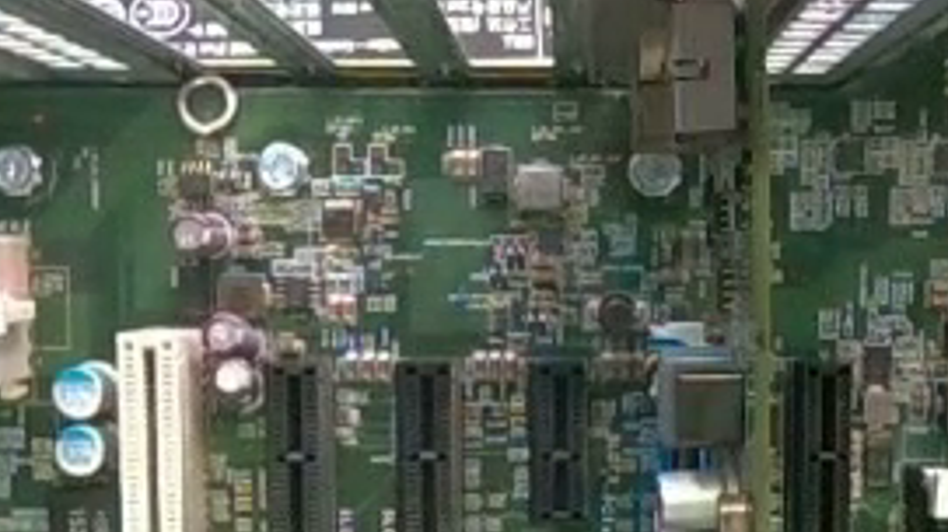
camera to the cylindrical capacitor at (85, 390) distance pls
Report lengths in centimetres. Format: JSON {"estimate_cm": 21.1}
